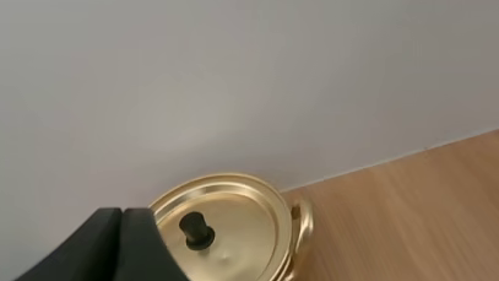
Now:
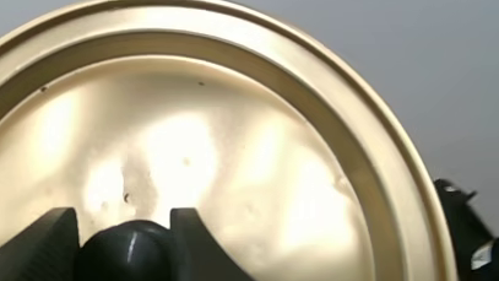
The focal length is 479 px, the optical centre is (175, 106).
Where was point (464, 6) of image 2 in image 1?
out of view
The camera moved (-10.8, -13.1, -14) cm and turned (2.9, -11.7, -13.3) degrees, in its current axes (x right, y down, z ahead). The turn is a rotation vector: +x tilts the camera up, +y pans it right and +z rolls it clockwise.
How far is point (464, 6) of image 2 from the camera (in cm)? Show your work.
Match in image 1: out of view, so can't triangulate
Estimated depth: about 45.6 cm
